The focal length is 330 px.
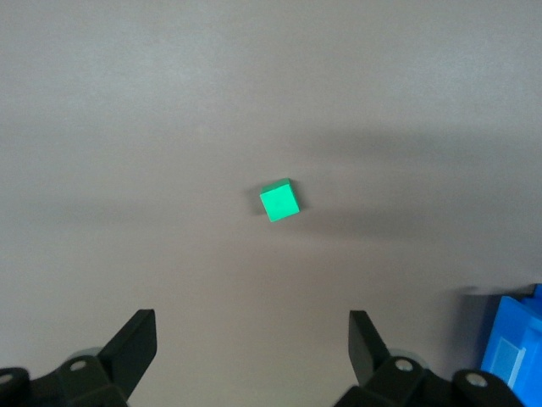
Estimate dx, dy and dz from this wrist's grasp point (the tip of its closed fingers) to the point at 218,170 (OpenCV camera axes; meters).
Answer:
(-0.054, -0.104, 0.216)

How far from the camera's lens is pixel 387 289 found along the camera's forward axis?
0.418m

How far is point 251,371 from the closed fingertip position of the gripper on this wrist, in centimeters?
34.1

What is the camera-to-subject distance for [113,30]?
0.342 m

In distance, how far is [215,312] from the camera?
0.434m

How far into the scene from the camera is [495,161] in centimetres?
37.1

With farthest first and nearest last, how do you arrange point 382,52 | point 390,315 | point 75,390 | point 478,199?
point 390,315 → point 478,199 → point 382,52 → point 75,390

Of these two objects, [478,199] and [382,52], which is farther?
[478,199]

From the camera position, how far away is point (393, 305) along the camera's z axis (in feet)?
1.392

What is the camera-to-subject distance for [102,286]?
1.400 feet

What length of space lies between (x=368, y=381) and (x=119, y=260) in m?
0.391

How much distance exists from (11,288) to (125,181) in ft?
0.741

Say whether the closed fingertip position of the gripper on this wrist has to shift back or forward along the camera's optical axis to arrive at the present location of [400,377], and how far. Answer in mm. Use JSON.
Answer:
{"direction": "back", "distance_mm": 65}

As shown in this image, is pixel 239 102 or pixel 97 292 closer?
pixel 239 102

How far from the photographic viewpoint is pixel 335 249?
0.405 metres

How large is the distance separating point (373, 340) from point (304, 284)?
0.988 ft

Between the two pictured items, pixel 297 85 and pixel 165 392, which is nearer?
pixel 297 85

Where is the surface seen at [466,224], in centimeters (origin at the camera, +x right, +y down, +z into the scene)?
(23.2, 2.1, 39.2)

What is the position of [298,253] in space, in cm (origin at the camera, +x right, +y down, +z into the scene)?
(3.1, 5.7, 40.8)

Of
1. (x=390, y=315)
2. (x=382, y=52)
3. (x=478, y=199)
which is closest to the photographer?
(x=382, y=52)

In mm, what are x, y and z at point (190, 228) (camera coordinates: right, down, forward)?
(-102, 26, 401)

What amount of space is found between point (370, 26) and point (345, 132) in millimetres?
109

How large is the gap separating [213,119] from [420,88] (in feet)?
0.745

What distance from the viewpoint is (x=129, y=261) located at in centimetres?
41.6

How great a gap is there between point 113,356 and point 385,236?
1.130 ft

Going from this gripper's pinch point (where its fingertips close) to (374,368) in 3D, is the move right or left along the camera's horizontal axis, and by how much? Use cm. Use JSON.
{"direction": "right", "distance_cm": 4.6}

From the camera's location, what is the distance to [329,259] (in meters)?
0.409
